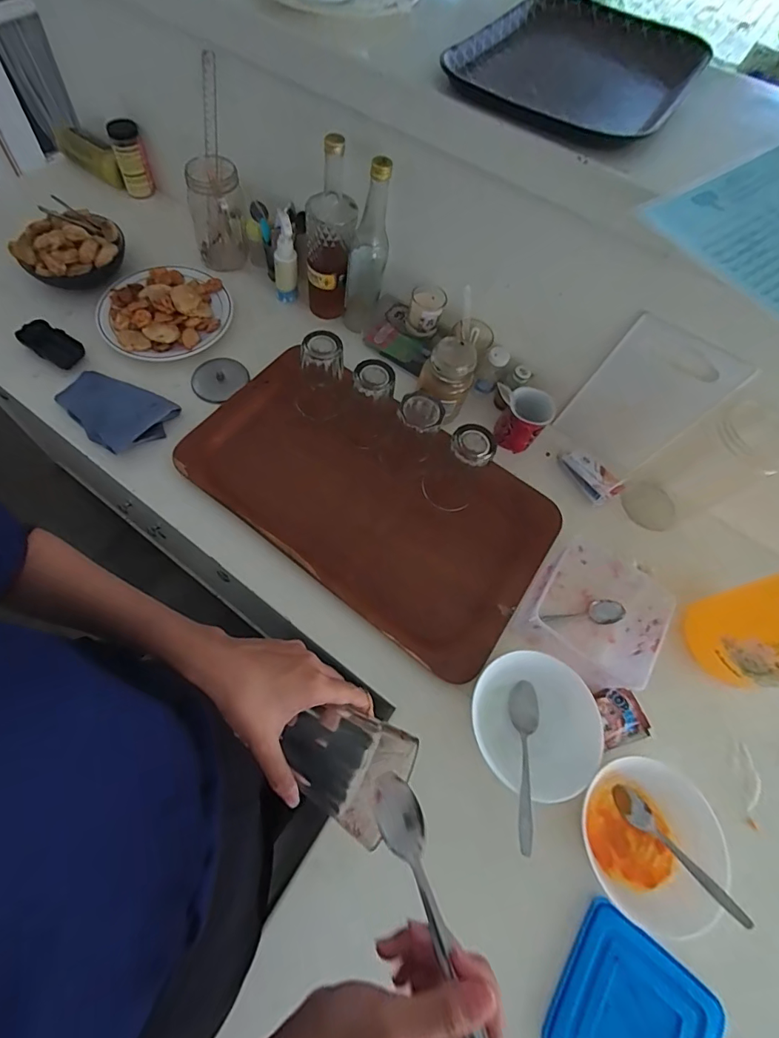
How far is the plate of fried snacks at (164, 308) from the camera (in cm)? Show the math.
Edges: (96, 314), (232, 313)
True size ≈ 22.7 cm
Size in pixels = √((232 − 96)² + (314 − 313)²) = 136 px
Focal length ≈ 460 px
Distance from the camera = focal length × true size ÷ size in pixels = 460 × 22.7 ÷ 136 = 76.8 cm
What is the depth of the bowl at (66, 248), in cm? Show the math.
Edges: (22, 230), (118, 271)
True size ≈ 17.5 cm
Size in pixels = √((118 − 22)² + (271 − 230)²) = 104 px
Distance from the camera = focal length × true size ÷ size in pixels = 460 × 17.5 ÷ 104 = 77.4 cm
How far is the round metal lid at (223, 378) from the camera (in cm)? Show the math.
Edges: (190, 380), (249, 380)
True size ≈ 9.6 cm
Size in pixels = 249 − 190 = 59 px
Distance from the camera = focal length × true size ÷ size in pixels = 460 × 9.6 ÷ 59 = 74.8 cm
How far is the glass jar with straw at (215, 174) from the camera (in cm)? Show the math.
Edges: (202, 50), (239, 270)
True size ≈ 37.2 cm
Size in pixels = √((239 − 202)² + (270 − 50)²) = 223 px
Distance from the camera = focal length × true size ÷ size in pixels = 460 × 37.2 ÷ 223 = 76.7 cm
